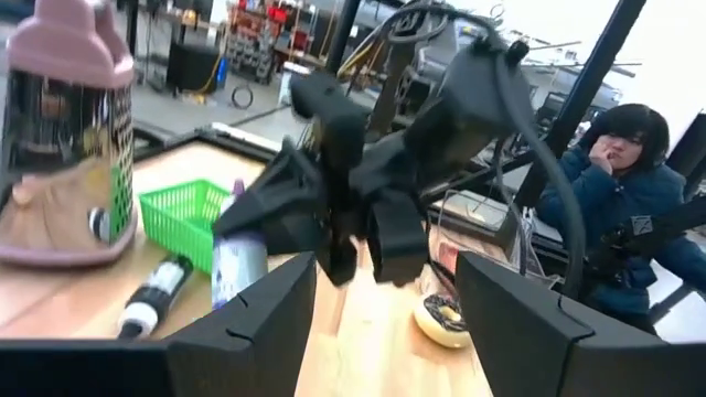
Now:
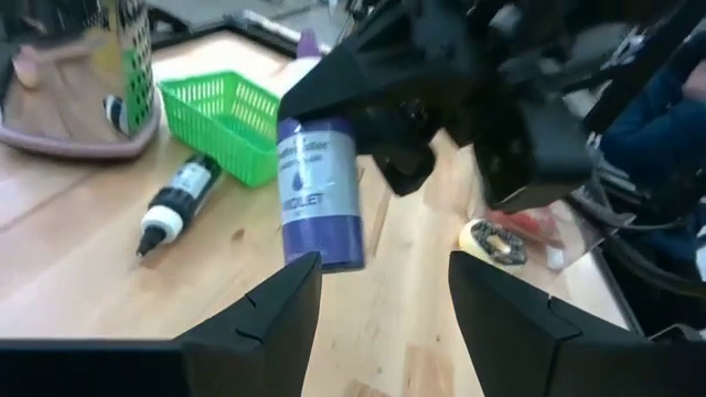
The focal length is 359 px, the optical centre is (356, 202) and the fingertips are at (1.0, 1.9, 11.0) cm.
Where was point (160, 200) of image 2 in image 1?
[137, 298]
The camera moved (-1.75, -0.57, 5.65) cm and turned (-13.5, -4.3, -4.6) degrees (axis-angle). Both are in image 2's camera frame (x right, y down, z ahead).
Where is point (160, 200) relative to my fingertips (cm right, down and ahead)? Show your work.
Match in image 1: (137, 298)
Lens distortion: small, but there's too little parallax to triangulate reliably
Depth by eye ≈ 27.8 cm
Right of the camera = (x − centre x) × depth / focal length = (160 − 356) × 27.8 / 359 = -15.2 cm
Down from the camera = (y − centre y) × depth / focal length = (200 − 202) × 27.8 / 359 = -0.2 cm
Offset = (right, down, depth) − fingertips = (-15.2, -0.2, 27.8) − (1.0, 1.9, 11.0) = (-16.2, -2.1, 16.8) cm
If I closed now, would that point be between the fingertips? no
